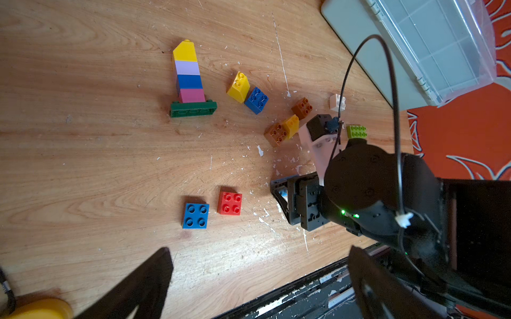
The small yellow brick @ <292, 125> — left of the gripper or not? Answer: No.
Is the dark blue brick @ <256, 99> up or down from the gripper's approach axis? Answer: Up.
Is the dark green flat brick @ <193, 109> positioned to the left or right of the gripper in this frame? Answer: Left.
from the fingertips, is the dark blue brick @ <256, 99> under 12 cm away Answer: No.
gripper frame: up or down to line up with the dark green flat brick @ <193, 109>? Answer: Up.
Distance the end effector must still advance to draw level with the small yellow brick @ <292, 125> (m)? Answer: 0.262 m.
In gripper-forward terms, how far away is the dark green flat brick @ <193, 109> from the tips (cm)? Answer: 20.5 cm.
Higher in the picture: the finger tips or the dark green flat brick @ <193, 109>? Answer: The dark green flat brick @ <193, 109>.
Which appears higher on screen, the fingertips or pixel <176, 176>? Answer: Pixel <176, 176>.
